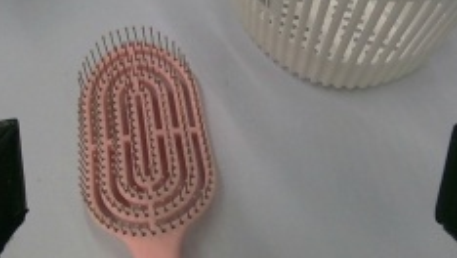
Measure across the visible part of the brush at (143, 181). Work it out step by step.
Real size ≈ 7.3 cm
Opposite edges: (80, 183), (215, 180)
Size in pixels = sqrt((215 - 80)^2 + (183 - 180)^2) = 135 px
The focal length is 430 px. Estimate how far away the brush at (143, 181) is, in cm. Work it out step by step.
Depth = focal length * real size / size in pixels = 430 * 7.3 / 135 = 23.3 cm
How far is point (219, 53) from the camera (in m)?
0.282
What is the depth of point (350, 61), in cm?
23.4
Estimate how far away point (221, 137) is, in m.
0.250
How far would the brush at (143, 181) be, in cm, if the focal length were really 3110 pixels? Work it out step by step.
Depth = focal length * real size / size in pixels = 3110 * 7.3 / 135 = 168.2 cm
